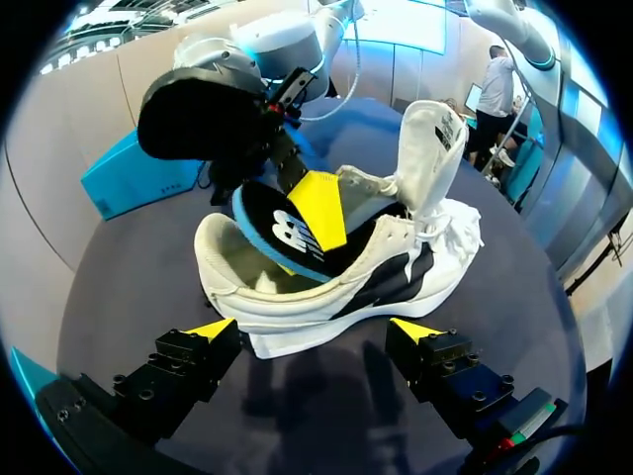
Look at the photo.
How far does the camera sit from the tongue at (432, 149), in millimetres?
119 mm
How far does the surface at (376, 137) lie from the point of view of this shot, in millimetres?
466 mm
Give the depth of the surface at (288, 119) relative to the camera. (Unit: millimetres)
129 mm
quick check: the surface at (279, 90) or the surface at (186, 268) closer to cam?
the surface at (279, 90)
How far is the surface at (383, 149) from me, looking through this camera, in millimetres?
415 mm
Distance from camera to the surface at (230, 401): does it exceed 270 mm?
no
